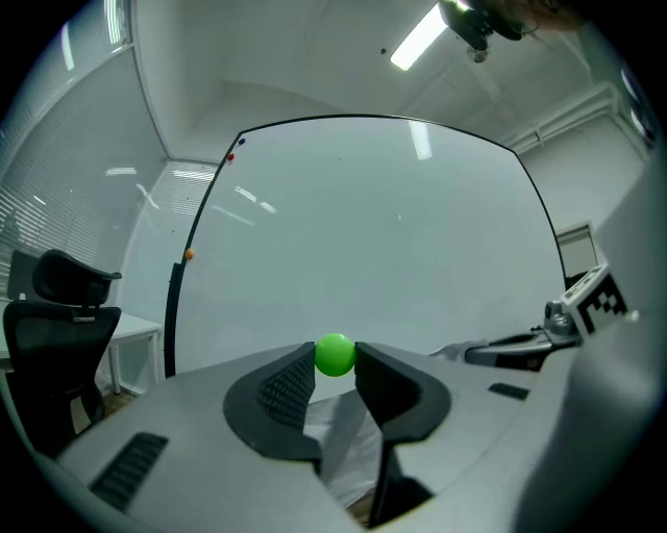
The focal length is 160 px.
Need depth of the small green ball magnet near (335, 353) from the camera. (Unit: centimetres) Format: JSON
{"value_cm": 10.6}

whether the surface at (451, 344) is farther from the viewer than the surface at (206, 251)
Format: JSON
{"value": false}

Estimate depth: the surface at (332, 194). (Unit: centimetres) Format: JSON
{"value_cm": 33.6}

What's the depth of the surface at (398, 364) in this frame? (Unit: centimetres) Format: JSON
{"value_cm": 7.4}

How much distance separates the camera from the surface at (429, 170)? (Unit: centimetres) Format: JSON
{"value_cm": 33.6}

How far does the camera sit from the surface at (321, 312)? (Unit: centimetres) Format: JSON
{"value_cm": 27.3}

